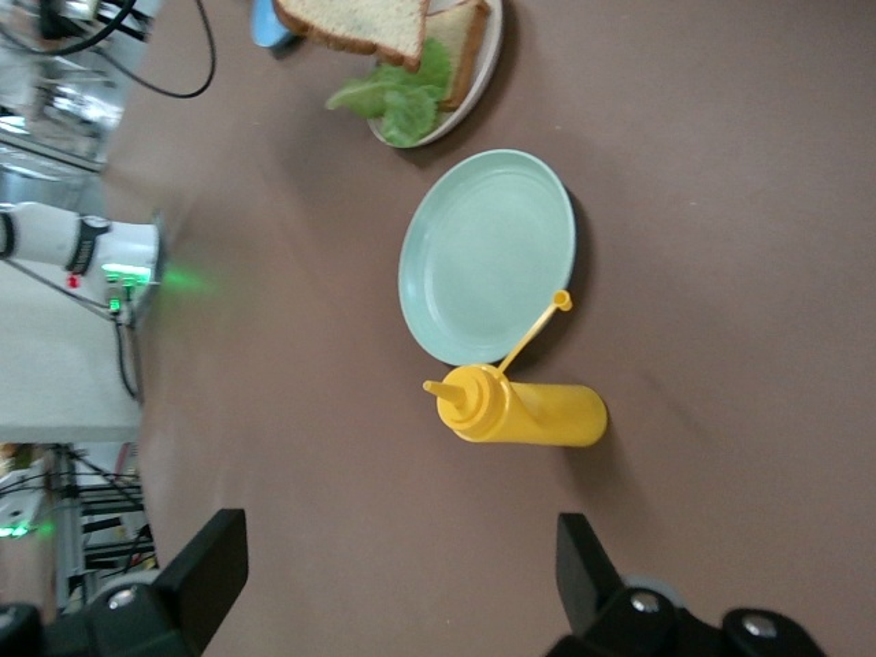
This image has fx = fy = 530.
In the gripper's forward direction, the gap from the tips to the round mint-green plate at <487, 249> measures 34.1 cm.
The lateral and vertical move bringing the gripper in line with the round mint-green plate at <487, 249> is 5.7 cm to the right and 9.6 cm up.
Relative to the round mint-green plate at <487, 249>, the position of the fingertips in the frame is lower.
